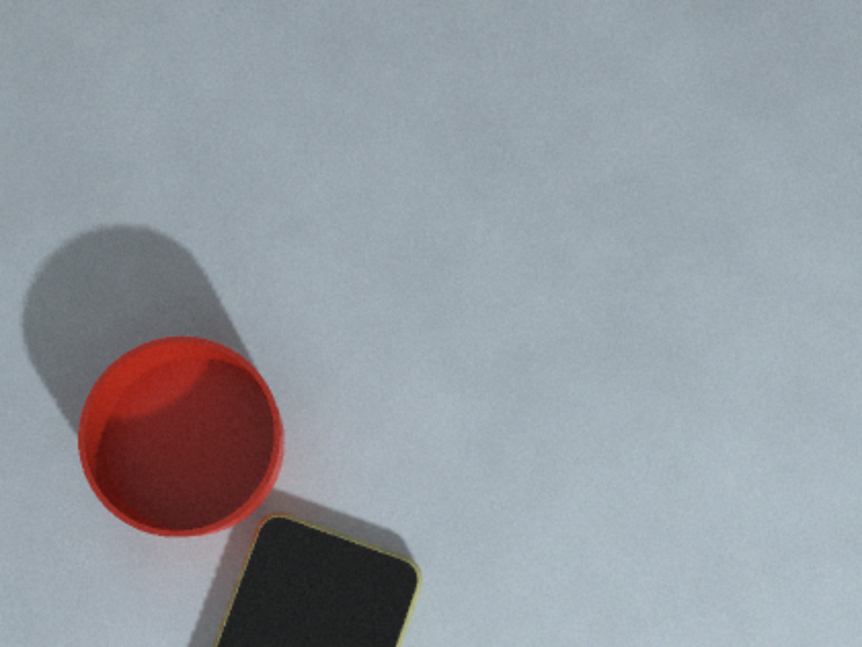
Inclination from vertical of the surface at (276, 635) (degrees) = 90
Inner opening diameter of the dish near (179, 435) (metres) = 0.07
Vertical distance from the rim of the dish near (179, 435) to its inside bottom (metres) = 0.03
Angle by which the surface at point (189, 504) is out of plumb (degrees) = 90
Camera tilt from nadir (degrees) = 13
